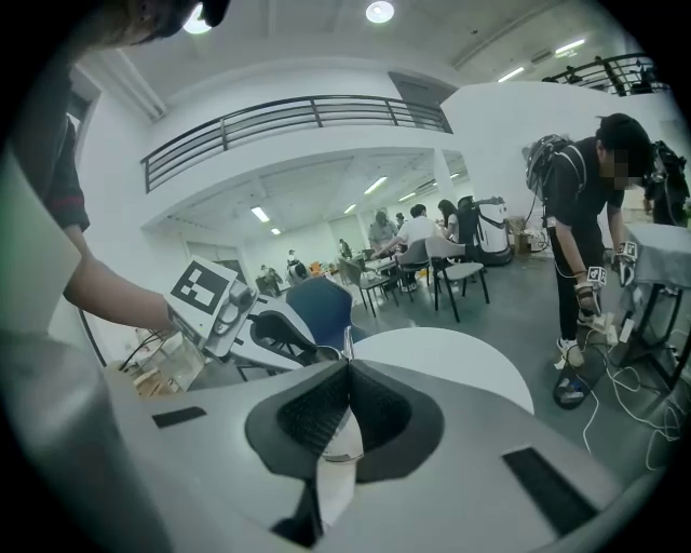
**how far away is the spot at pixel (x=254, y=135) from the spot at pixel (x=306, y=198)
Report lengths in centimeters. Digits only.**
220.1

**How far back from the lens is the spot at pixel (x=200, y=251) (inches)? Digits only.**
132.2

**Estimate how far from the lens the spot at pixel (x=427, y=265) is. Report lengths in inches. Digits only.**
80.6

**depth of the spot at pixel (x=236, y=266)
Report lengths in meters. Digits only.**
4.614

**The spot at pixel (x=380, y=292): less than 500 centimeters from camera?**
Yep

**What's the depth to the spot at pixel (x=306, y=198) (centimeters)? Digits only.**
407.8

